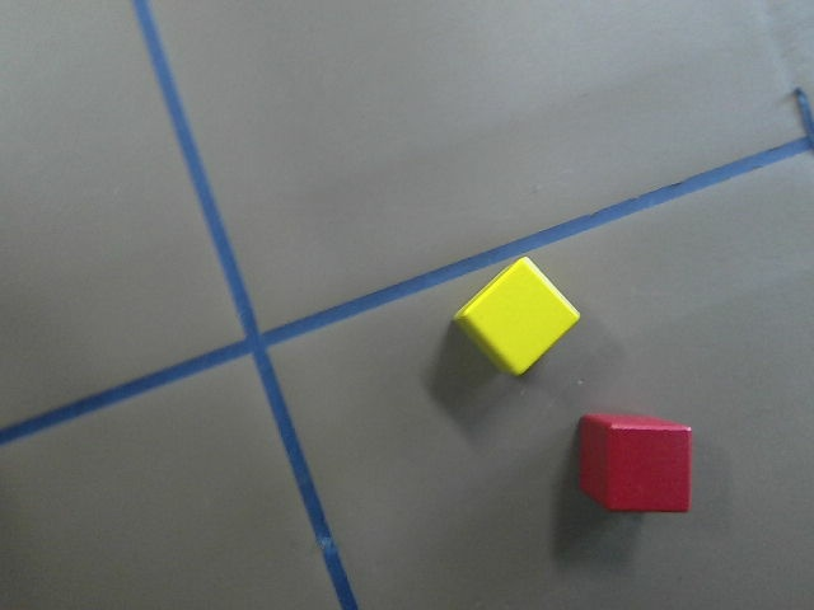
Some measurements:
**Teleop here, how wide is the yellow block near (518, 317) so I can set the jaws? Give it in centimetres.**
6 centimetres.

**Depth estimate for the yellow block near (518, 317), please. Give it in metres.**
0.34 metres.

